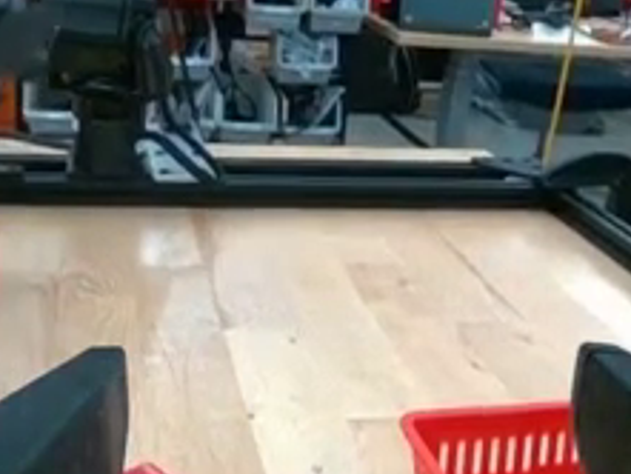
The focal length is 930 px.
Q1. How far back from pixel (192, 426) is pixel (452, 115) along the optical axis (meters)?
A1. 2.304

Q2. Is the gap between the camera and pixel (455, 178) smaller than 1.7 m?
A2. yes

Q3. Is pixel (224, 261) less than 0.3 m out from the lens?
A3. no

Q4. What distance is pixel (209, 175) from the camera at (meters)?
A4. 0.740

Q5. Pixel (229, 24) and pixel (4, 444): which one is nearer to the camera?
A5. pixel (4, 444)

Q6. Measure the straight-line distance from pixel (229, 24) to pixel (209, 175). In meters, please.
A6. 1.662

